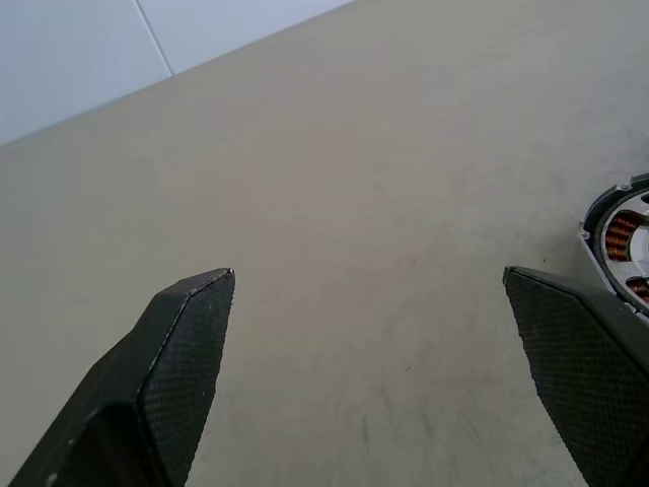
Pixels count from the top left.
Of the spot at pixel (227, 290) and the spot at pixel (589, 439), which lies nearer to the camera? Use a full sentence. Between the spot at pixel (227, 290) and the spot at pixel (589, 439), the lens is nearest to the spot at pixel (589, 439).
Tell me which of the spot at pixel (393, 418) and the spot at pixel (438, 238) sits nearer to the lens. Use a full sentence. Comparing the spot at pixel (393, 418) with the spot at pixel (438, 238), the nearer to the camera is the spot at pixel (393, 418).
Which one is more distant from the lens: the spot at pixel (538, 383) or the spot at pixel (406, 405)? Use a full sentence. Between the spot at pixel (538, 383) and the spot at pixel (406, 405), the one lying at greater depth is the spot at pixel (406, 405).
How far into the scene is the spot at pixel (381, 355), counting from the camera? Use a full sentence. The spot at pixel (381, 355) lies at roughly 17.1 cm from the camera.
